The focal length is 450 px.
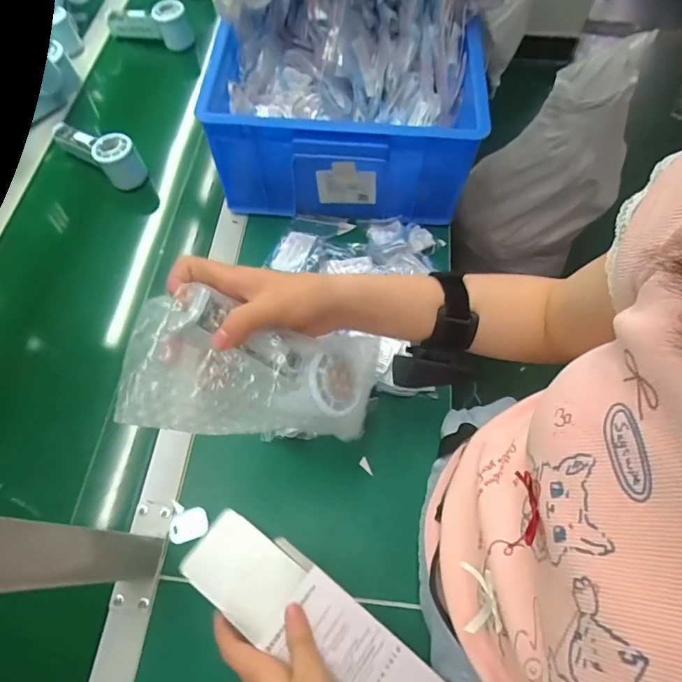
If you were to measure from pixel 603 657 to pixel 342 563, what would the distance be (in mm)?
339

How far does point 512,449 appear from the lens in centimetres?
31.7

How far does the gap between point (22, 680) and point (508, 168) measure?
1195 millimetres

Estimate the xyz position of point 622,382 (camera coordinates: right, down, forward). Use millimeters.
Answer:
(122, 18, 194)

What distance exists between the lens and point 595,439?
19.9cm

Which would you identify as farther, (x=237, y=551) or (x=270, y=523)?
(x=270, y=523)

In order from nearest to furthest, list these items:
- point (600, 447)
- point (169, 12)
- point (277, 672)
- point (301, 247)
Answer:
1. point (600, 447)
2. point (277, 672)
3. point (301, 247)
4. point (169, 12)

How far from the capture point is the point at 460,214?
1.090m

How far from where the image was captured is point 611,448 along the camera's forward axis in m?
0.191

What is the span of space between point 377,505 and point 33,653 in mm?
551

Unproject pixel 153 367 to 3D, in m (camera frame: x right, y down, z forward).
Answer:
(-0.114, 0.016, 0.272)

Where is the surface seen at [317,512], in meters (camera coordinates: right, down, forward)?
(-0.026, 0.192, 0.500)

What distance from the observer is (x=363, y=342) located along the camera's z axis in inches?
15.76

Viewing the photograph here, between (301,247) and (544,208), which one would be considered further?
(544,208)

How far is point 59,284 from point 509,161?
3.121 feet

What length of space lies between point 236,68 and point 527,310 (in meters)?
0.512

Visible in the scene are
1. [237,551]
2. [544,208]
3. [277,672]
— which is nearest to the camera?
[277,672]

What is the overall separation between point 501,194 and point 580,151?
170 mm

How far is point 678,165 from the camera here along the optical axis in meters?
0.233

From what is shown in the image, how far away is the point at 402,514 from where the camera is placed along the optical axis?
49.2 centimetres

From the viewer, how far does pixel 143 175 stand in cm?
68.6

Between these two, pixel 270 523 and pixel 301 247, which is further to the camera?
pixel 301 247

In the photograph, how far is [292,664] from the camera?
12.55 inches
